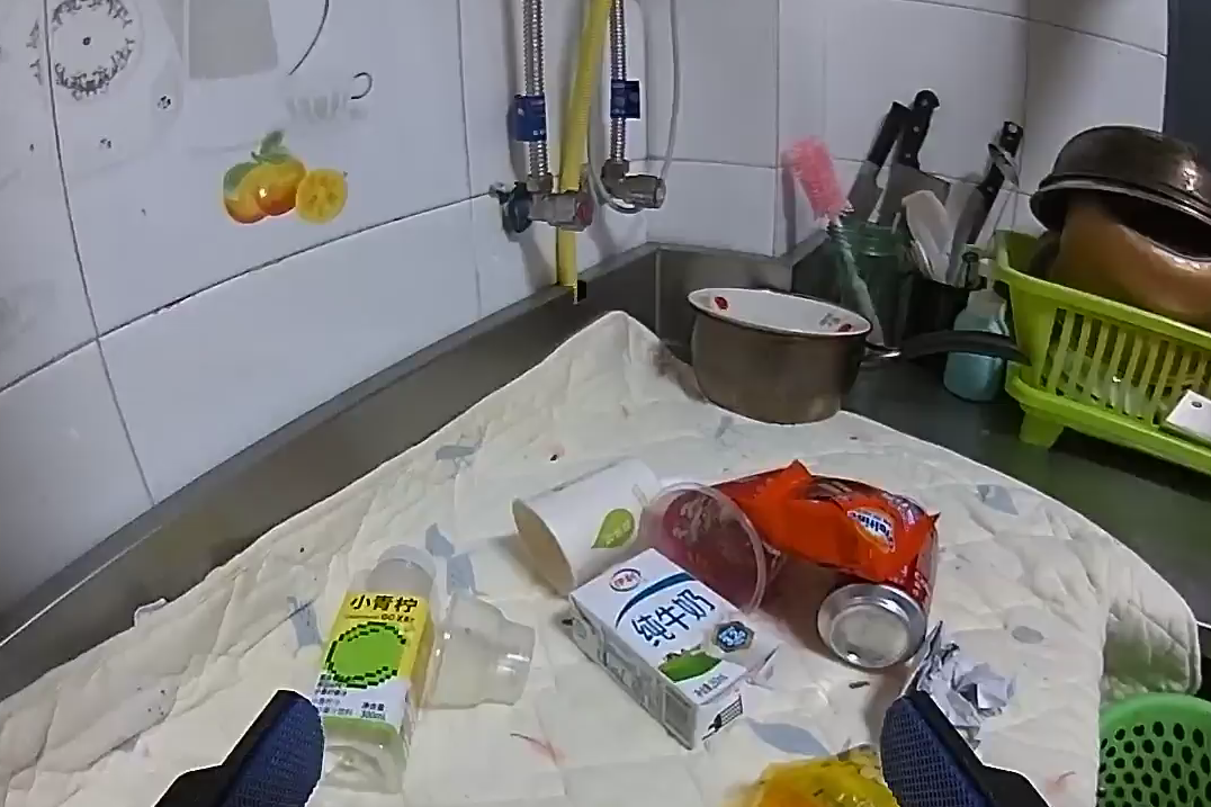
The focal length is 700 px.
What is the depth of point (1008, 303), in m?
0.651
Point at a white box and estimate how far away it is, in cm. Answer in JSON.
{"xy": [648, 620], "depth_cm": 36.7}
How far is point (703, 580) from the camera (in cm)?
43.0
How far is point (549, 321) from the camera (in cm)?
62.6
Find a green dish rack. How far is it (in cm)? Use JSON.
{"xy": [1104, 371], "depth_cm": 53.9}
